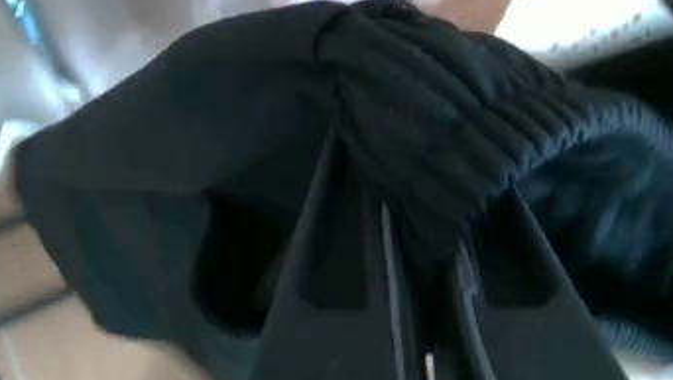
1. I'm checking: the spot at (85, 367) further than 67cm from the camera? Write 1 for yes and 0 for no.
1
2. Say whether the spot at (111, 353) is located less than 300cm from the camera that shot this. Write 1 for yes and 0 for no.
1
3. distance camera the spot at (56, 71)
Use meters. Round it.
About 0.98m from the camera.
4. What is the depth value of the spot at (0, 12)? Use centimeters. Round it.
It's 77cm away.
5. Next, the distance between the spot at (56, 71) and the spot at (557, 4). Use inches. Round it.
Roughly 38in in a straight line.
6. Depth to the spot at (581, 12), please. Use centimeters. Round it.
I'd say 130cm.
